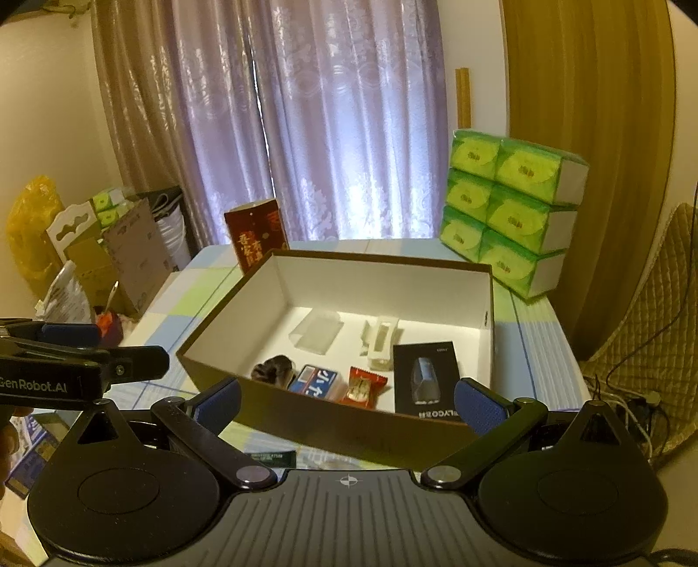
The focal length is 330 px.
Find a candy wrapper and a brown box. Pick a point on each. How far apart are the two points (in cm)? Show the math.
Candy wrapper: pixel (367, 384), depth ≈ 39.3 cm
Brown box: pixel (255, 225), depth ≈ 56.5 cm
Difference across the image ≈ 30.7 cm
Depth difference = 56.5 - 39.3 = 17.2 cm
Total distance = sqrt(difference across the image^2 + depth difference^2) = sqrt(30.7^2 + 17.2^2) = 35.2 cm
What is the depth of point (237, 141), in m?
1.376
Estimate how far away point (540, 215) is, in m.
0.430
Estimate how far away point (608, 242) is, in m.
0.640
